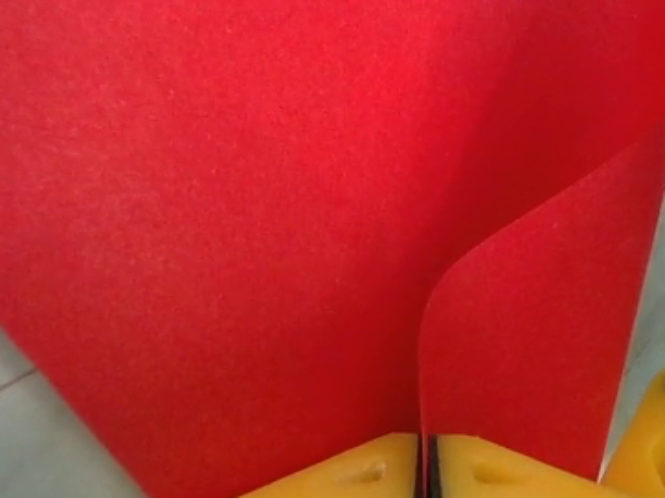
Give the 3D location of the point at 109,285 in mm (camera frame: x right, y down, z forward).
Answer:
(-21, 3, 71)

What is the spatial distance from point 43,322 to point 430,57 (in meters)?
0.052

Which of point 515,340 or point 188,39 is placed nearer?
point 188,39

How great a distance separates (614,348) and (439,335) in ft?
0.125

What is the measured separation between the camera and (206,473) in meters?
0.080

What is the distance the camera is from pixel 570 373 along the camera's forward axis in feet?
0.354

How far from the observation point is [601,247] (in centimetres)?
11.1

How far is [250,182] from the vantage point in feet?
0.253

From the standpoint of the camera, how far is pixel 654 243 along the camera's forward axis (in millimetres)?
123

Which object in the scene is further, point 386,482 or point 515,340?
point 515,340

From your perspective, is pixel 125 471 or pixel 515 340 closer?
pixel 125 471

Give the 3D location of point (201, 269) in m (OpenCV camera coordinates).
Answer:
(-0.013, 0.002, 0.075)

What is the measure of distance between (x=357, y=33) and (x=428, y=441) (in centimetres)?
5.0

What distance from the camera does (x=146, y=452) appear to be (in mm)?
76

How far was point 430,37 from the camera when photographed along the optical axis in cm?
8.8

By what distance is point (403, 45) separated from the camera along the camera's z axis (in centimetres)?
8.5

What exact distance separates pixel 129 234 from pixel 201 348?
14 mm

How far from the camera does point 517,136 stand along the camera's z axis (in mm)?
98

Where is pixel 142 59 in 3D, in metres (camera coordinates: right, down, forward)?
(-0.018, -0.018, 0.069)

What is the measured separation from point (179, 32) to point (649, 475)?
0.261 feet

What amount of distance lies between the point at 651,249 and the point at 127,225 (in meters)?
0.090
